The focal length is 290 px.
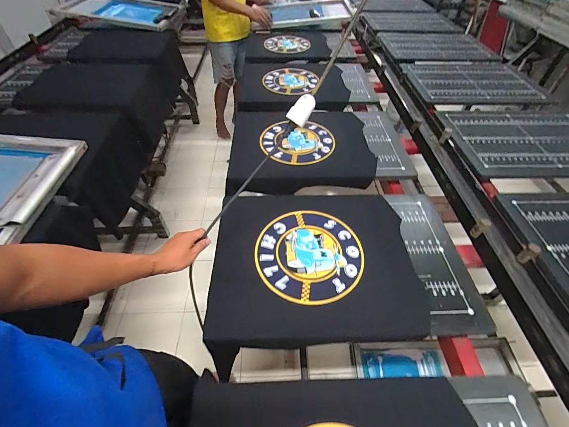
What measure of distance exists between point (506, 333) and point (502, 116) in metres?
1.00

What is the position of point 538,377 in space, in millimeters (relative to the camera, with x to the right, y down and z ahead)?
(1148, 743, 1305)

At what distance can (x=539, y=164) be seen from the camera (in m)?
0.97

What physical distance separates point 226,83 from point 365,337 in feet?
7.86

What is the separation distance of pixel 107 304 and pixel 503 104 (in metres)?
2.12

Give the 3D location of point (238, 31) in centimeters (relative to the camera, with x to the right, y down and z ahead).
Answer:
(-35.0, -137.9, 219.1)

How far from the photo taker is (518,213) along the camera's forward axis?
81.7 cm

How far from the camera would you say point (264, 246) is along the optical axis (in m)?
0.73

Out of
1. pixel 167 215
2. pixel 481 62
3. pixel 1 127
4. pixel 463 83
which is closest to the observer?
pixel 1 127

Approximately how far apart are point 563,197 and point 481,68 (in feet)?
3.42

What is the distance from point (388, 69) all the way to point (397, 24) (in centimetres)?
105.7

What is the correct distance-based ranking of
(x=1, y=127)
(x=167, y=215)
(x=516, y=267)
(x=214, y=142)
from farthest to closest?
(x=214, y=142)
(x=167, y=215)
(x=1, y=127)
(x=516, y=267)

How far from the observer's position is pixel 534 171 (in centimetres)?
95.0

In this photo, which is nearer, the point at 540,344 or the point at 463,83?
the point at 540,344

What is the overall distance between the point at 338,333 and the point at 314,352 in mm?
1009

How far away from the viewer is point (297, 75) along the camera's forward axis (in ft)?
4.73

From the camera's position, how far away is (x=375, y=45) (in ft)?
5.68

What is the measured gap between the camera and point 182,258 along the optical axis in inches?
23.74

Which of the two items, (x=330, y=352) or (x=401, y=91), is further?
(x=330, y=352)

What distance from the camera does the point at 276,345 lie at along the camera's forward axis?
0.61 meters

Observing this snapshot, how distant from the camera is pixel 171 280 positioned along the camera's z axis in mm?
1598

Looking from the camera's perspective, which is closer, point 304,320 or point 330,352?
point 304,320

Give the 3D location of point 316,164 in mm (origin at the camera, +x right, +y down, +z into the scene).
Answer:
(107, -164, 963)
